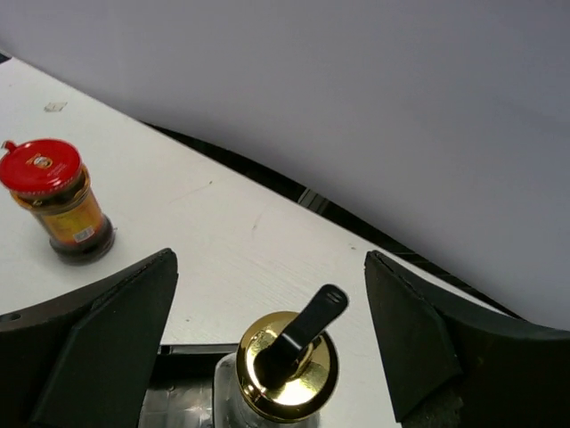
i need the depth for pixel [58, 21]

About 51.3 centimetres.

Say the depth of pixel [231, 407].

About 16.3 centimetres.

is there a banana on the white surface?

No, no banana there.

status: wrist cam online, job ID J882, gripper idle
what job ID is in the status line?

Job ID J882

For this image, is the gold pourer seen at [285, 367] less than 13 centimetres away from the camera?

Yes.

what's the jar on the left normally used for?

It's used to store food such as a sauce or condiment.

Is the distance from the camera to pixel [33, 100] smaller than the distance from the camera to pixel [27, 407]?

No.

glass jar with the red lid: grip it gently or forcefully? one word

Gently

